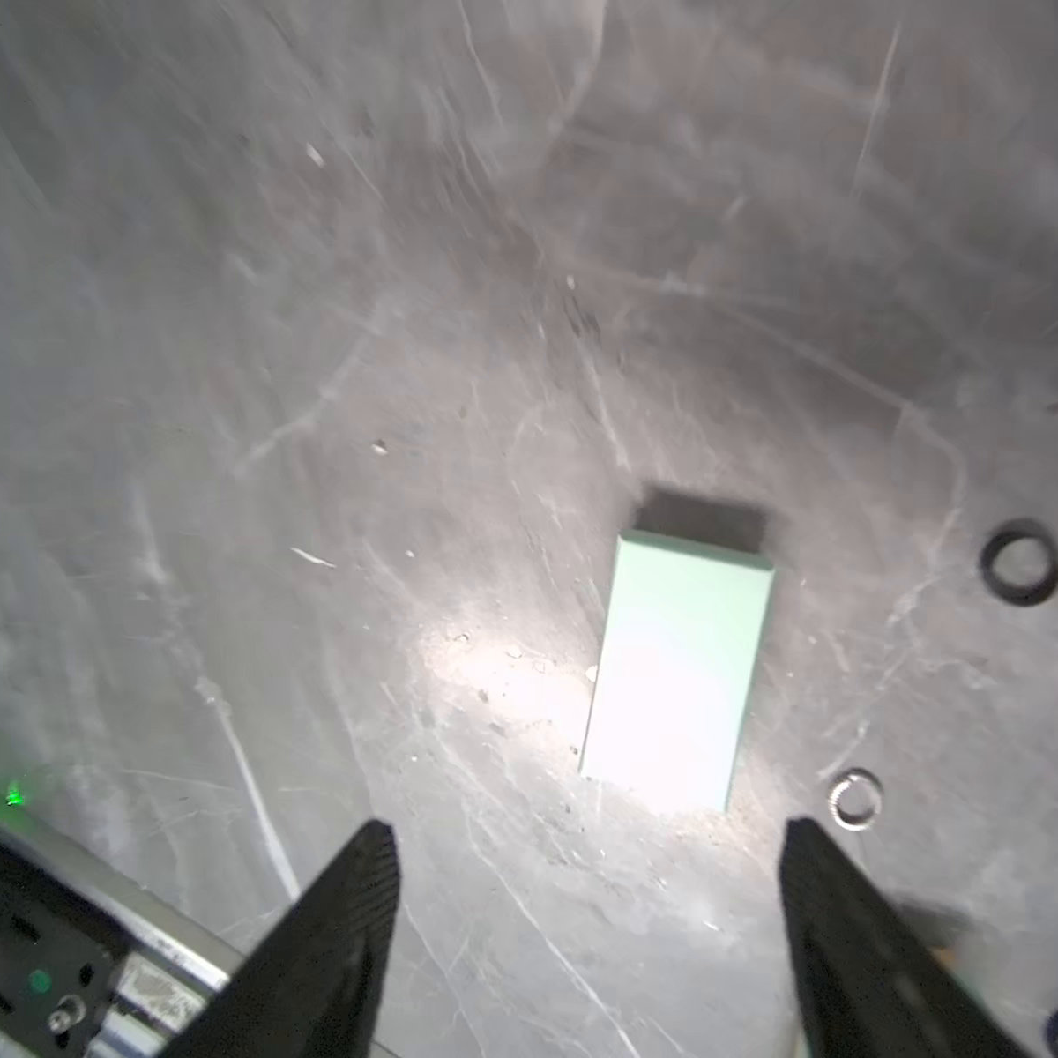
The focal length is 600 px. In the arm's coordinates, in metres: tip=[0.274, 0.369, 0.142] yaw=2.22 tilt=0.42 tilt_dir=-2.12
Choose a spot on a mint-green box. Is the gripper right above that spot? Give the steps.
Mint-green box: pixel (681, 669)
Spot straight below the gripper: (624, 657)
Gap right in the image ≈ 0.019 m
Gap up in the image ≈ -0.003 m
Image right, in the arm's axes = (cos(yaw), sin(yaw)) = (cos(2.22), sin(2.22)) = (-0.605, 0.797)
Image up, in the arm's axes = (-sin(yaw), cos(yaw)) = (-0.797, -0.605)
Move = gap right · image right + gap up · image up = 0.019 · (-0.605, 0.797) + (-0.003) · (-0.797, -0.605) = (-0.009, 0.017) m
Target = tip + move = (0.274, 0.369) + (-0.009, 0.017) = (0.265, 0.386) m
Length of the move = √((-0.009)² + 0.017²) = 0.019 m
Lined up (within 0.02 m)? 0.019 < 0.02, so yes
